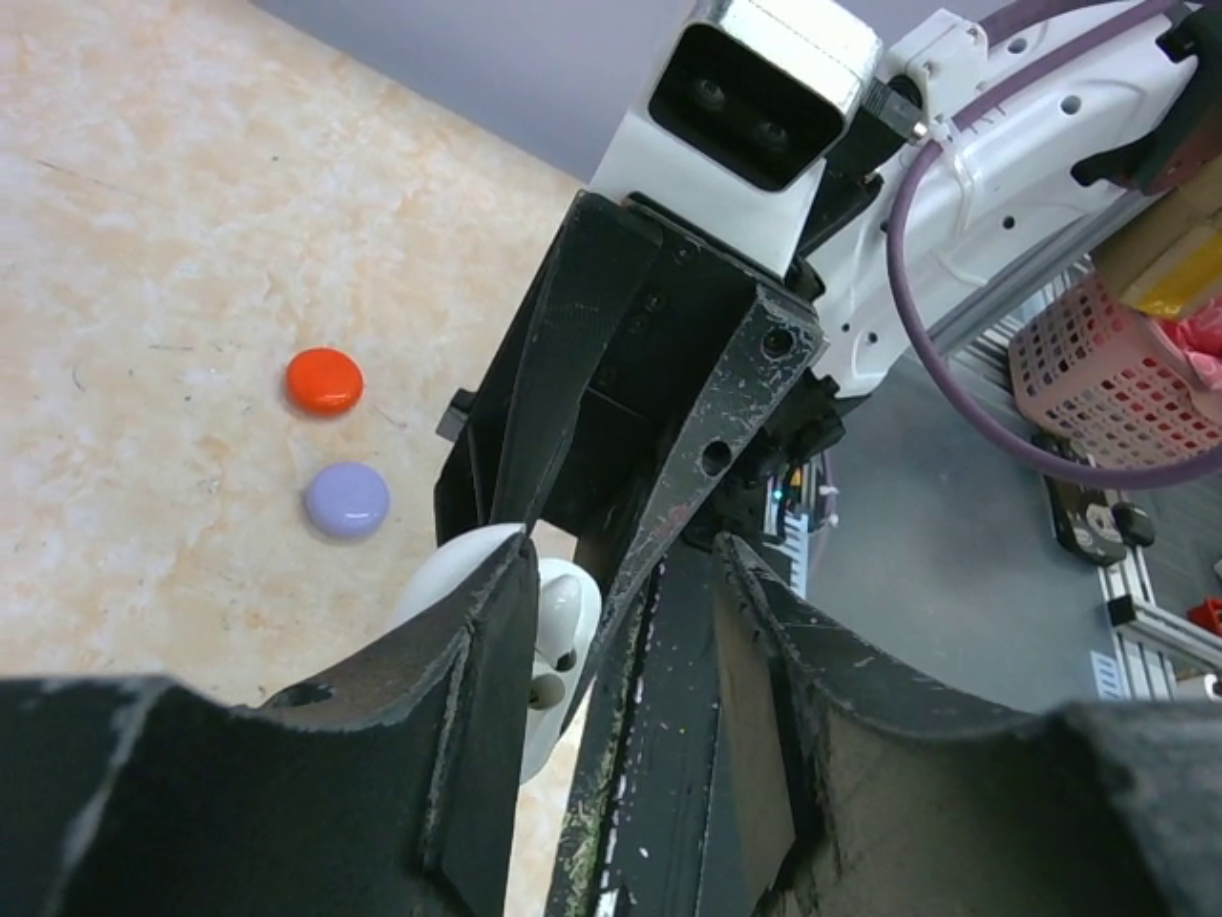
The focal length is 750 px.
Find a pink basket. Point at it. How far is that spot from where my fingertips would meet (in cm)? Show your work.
Where the fingertips would meet: pixel (625, 556), depth ≈ 14.9 cm
Pink basket: pixel (1100, 377), depth ≈ 80.0 cm
Ahead = object depth − fingertip depth = 80.0 − 14.9 = 65.1 cm
Right of the fingertips ≈ 51.9 cm
Down from the fingertips ≈ -10.8 cm
Straight-line distance = √(ahead² + right² + down²) = √(65.1² + 51.9² + (-10.8)²) = 84.0 cm
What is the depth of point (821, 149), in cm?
17.1
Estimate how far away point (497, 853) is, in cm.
10.1
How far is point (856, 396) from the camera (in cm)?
51.2
